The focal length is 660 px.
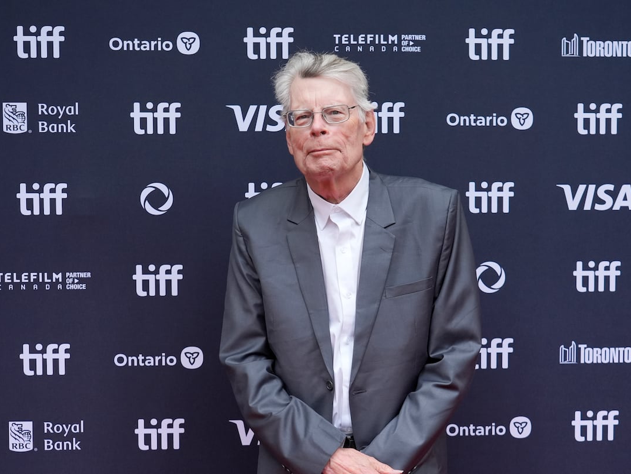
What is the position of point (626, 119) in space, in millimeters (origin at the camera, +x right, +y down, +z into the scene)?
(1192, -450, 2492)

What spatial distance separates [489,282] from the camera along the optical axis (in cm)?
252

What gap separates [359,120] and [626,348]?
150 cm

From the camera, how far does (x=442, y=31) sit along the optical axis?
248cm

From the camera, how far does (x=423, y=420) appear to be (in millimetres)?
1723

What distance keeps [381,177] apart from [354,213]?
0.56 ft

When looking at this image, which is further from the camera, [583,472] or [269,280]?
[583,472]

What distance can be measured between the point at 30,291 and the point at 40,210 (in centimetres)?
31

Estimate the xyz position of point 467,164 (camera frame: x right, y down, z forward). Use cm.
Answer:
(58, -28, 251)

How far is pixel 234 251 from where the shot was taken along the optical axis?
1.89 meters

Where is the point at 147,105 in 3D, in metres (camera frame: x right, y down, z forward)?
(-0.63, -0.49, 2.50)

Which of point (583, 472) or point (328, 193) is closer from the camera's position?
point (328, 193)

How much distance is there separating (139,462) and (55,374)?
46 centimetres

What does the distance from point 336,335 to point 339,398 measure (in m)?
0.17

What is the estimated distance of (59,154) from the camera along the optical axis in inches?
98.8

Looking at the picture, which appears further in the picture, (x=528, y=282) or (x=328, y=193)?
(x=528, y=282)

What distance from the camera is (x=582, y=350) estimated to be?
8.31ft

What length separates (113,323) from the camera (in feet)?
8.36

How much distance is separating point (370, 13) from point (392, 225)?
3.41 feet

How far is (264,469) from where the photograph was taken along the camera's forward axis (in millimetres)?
1886

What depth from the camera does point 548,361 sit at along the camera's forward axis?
8.34 feet
